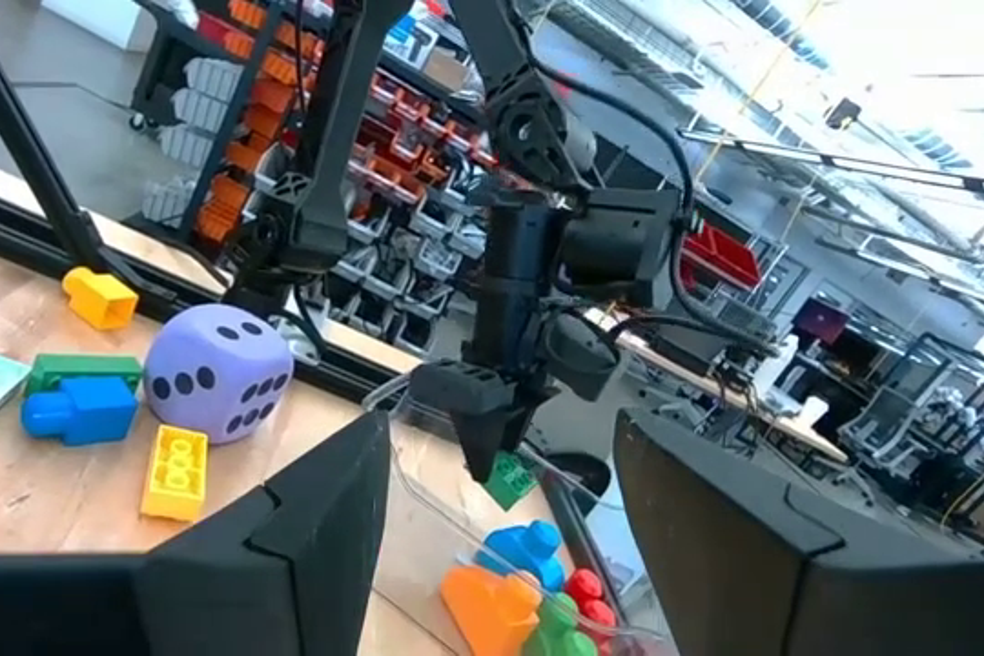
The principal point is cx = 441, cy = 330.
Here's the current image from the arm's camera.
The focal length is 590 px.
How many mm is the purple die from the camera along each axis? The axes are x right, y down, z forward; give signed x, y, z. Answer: (-157, 23, 410)
